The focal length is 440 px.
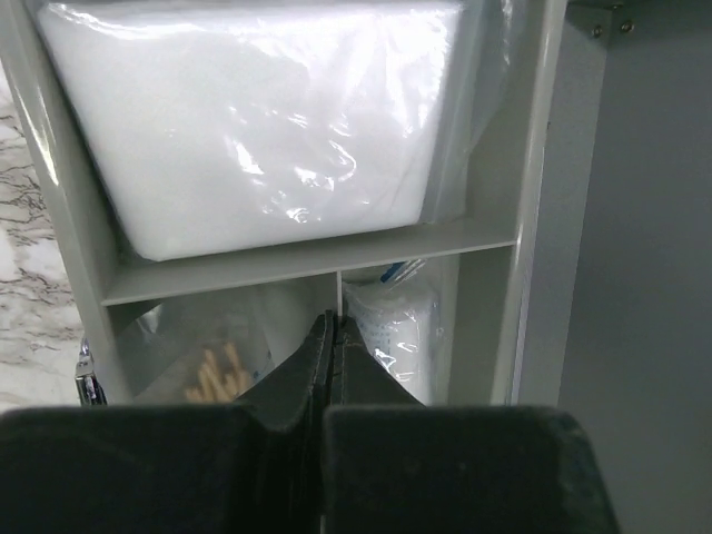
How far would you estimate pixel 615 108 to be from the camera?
0.574 ft

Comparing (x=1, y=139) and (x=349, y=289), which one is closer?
(x=349, y=289)

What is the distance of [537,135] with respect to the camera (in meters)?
0.14

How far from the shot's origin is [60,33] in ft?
0.34

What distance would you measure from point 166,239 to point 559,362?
187mm

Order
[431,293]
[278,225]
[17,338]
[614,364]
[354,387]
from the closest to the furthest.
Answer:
1. [354,387]
2. [278,225]
3. [431,293]
4. [614,364]
5. [17,338]

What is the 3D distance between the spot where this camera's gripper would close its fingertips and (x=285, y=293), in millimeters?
30

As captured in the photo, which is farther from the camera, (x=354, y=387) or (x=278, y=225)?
(x=278, y=225)

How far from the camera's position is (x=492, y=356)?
0.17 meters

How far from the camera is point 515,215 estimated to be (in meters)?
0.15

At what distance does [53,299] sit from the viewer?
0.23 metres

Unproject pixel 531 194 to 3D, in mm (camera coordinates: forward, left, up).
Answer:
(144, -57, 26)

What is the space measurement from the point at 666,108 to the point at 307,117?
13.5cm

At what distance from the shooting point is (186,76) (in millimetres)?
111

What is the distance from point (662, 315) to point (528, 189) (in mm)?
84

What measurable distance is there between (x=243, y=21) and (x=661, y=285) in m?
0.17

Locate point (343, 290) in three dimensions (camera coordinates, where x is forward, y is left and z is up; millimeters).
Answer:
(151, 5, -6)

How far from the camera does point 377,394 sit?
3.23 inches

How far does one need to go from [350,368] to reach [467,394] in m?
0.10

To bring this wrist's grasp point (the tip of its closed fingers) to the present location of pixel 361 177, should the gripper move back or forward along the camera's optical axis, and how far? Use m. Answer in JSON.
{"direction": "back", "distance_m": 0.018}

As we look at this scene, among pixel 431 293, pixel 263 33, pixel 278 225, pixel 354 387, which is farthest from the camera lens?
pixel 431 293

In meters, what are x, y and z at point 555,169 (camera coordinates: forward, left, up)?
(0.180, -0.082, 0.043)

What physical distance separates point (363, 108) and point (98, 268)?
8.8cm

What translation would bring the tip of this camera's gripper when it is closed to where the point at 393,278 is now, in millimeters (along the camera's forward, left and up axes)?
(9, -19, 16)

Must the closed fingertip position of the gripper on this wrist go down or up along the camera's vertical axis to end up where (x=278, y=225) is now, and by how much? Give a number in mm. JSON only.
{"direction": "up", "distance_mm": 33}

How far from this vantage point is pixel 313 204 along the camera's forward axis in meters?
0.13

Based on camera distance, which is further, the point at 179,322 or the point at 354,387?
the point at 179,322
